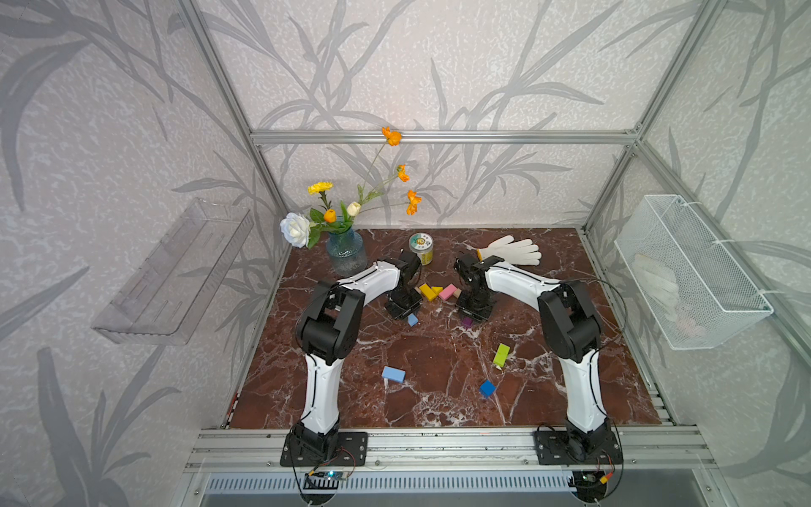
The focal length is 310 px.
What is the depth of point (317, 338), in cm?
55.3
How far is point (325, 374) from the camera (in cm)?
57.8
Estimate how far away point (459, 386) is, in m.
0.851
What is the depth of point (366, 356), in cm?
90.6
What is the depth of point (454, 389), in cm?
84.4
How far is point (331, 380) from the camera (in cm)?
59.7
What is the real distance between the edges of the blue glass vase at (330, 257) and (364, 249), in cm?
11.2
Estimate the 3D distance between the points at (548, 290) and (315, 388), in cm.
48.1
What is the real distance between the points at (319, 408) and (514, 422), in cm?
48.7
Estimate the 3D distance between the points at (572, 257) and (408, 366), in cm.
71.3
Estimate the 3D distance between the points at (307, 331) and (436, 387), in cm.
44.0
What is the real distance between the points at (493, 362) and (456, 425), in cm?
19.6
